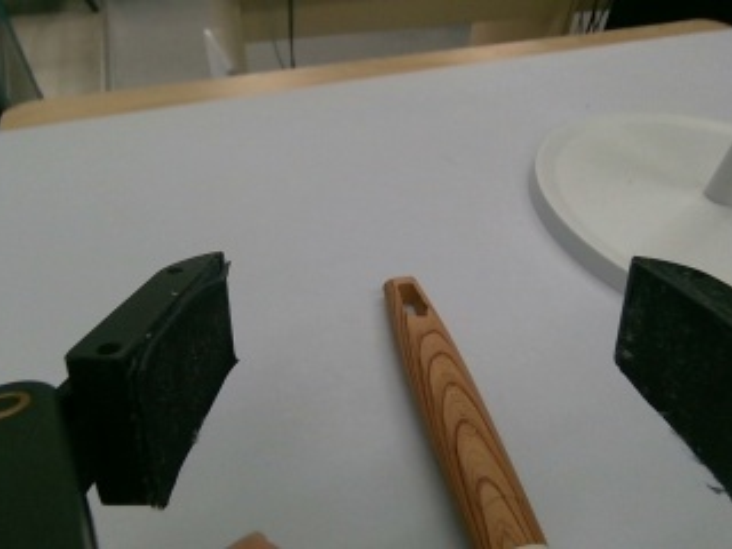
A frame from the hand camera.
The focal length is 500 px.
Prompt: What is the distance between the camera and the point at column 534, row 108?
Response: Its depth is about 38 centimeters.

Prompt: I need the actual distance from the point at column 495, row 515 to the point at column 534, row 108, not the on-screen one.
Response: ~32 centimeters

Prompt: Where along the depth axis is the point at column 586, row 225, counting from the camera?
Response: Close to 25 centimeters.

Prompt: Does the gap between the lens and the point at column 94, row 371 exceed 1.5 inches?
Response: yes

